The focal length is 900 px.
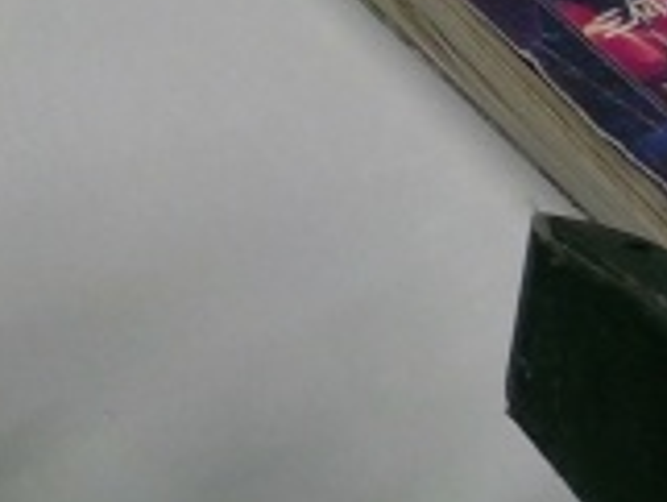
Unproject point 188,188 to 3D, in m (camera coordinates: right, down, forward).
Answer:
(-0.023, -0.010, 0.144)

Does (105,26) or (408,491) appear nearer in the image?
(408,491)

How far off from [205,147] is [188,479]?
0.188ft

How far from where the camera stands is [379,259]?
0.486 feet

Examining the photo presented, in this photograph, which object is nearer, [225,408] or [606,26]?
[225,408]

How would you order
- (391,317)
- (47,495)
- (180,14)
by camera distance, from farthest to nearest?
1. (180,14)
2. (391,317)
3. (47,495)

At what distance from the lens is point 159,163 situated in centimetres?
14.5

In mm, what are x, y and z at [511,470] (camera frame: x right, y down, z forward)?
(23, 30, 135)

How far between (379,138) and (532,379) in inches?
2.84

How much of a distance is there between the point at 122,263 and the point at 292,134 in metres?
0.04

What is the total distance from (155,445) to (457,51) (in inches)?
3.71

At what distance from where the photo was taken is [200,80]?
0.16 meters

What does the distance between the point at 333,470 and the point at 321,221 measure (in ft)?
0.14

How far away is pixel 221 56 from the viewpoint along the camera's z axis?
0.534 feet

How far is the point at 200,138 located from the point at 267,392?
4.6cm

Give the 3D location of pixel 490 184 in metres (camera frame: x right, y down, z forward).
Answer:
(0.026, -0.012, 0.165)

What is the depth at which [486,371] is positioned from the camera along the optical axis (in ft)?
0.47

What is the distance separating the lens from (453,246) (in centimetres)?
15.4

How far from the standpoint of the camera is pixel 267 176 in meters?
0.15

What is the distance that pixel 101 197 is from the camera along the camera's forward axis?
0.453 feet

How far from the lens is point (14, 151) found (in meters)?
0.14

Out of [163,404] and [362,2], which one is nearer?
[163,404]

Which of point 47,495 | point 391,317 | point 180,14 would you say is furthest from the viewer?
point 180,14
